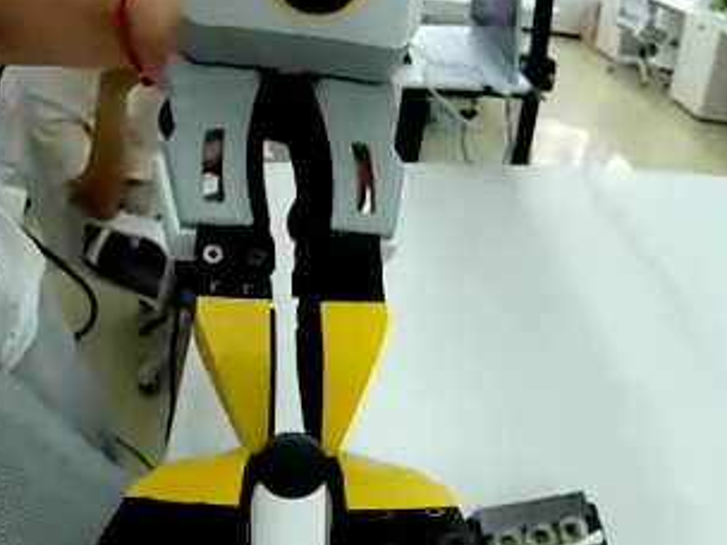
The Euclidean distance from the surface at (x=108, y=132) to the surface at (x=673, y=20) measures 367 centimetres.
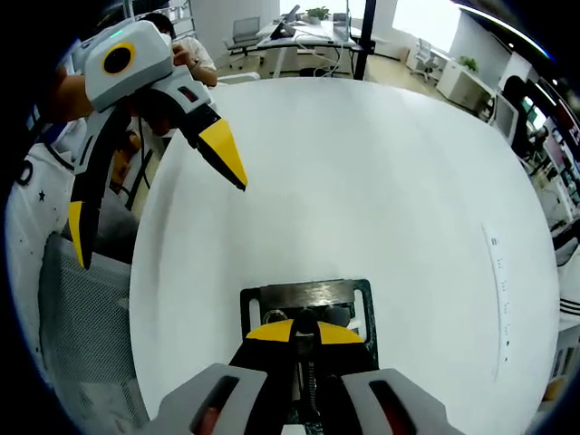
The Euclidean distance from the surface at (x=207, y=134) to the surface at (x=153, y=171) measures 161 centimetres.
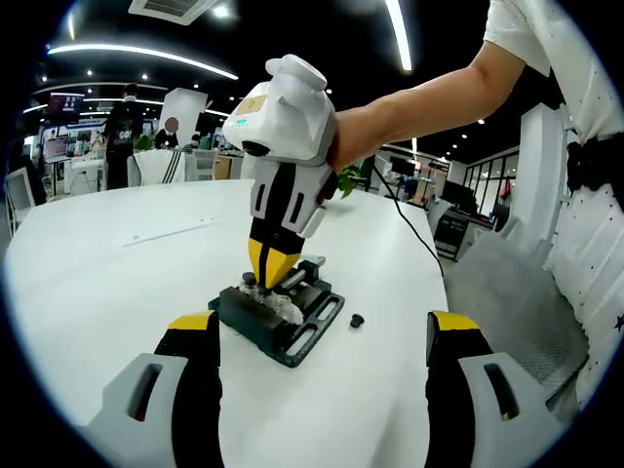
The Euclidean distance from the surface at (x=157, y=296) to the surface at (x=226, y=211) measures 45 centimetres.
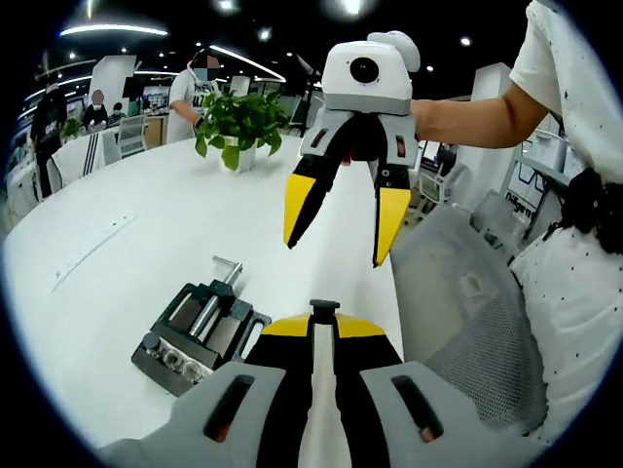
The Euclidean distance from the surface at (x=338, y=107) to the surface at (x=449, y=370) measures 33 centimetres.
